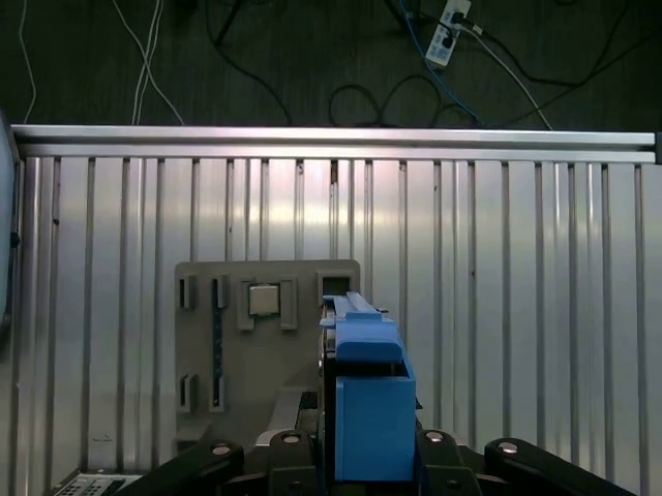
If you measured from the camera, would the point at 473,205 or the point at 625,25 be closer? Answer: The point at 473,205
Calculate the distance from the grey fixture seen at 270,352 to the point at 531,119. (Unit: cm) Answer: 127.2 cm
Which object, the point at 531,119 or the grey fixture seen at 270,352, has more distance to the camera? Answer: The point at 531,119
